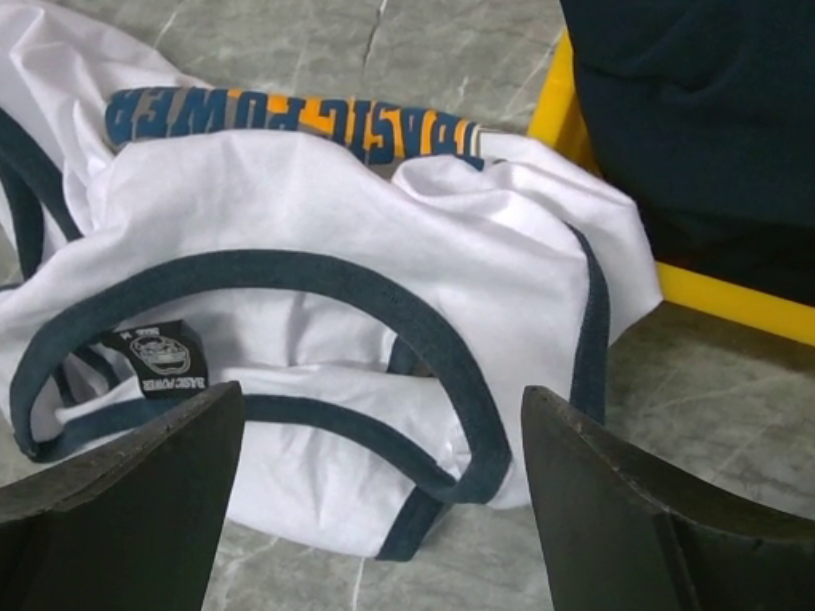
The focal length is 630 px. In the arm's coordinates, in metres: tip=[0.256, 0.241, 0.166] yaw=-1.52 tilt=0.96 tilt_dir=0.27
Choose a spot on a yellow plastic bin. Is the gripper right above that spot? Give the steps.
Yellow plastic bin: pixel (556, 125)
Going straight down, the gripper lands at: (453, 385)
Offset right in the image ≈ 0.037 m
Offset up in the image ≈ 0.095 m
Image right, in the arm's axes = (cos(yaw), sin(yaw)) = (cos(-1.52), sin(-1.52)) = (0.051, -0.999)
Image up, in the arm's axes = (-sin(yaw), cos(yaw)) = (0.999, 0.051)
Move = offset right × image right + offset up × image up = 0.037 × (0.051, -0.999) + 0.095 × (0.999, 0.051) = (0.097, -0.032) m
Target = tip + move = (0.256, 0.241) + (0.097, -0.032) = (0.353, 0.209) m
Distance to move = √(0.097² + (-0.032)²) = 0.102 m
Lined up (within 0.02 m)? 0.102 ≥ 0.02, so no
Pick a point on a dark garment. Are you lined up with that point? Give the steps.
Dark garment: pixel (737, 63)
Going straight down, the gripper lands at: (453, 385)
Offset right in the image ≈ 0.090 m
Offset up in the image ≈ 0.096 m
Image right, in the arm's axes = (cos(yaw), sin(yaw)) = (cos(-1.52), sin(-1.52)) = (0.051, -0.999)
Image up, in the arm's axes = (-sin(yaw), cos(yaw)) = (0.999, 0.051)
Move = offset right × image right + offset up × image up = 0.090 × (0.051, -0.999) + 0.096 × (0.999, 0.051) = (0.100, -0.085) m
Target = tip + move = (0.256, 0.241) + (0.100, -0.085) = (0.356, 0.156) m
Distance to move = √(0.100² + (-0.085)²) = 0.131 m
Lined up (within 0.02 m)? 0.131 ≥ 0.02, so no
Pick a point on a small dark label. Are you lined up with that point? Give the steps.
Small dark label: pixel (162, 351)
Going straight down, the gripper lands at: (453, 385)
Offset right in the image ≈ -0.133 m
Offset up in the image ≈ 0.013 m
Image right, in the arm's axes = (cos(yaw), sin(yaw)) = (cos(-1.52), sin(-1.52)) = (0.051, -0.999)
Image up, in the arm's axes = (-sin(yaw), cos(yaw)) = (0.999, 0.051)
Move = offset right × image right + offset up × image up = -0.133 × (0.051, -0.999) + 0.013 × (0.999, 0.051) = (0.006, 0.134) m
Target = tip + move = (0.256, 0.241) + (0.006, 0.134) = (0.262, 0.375) m
Distance to move = √(0.006² + 0.134²) = 0.134 m
Lined up (within 0.02 m)? 0.134 ≥ 0.02, so no
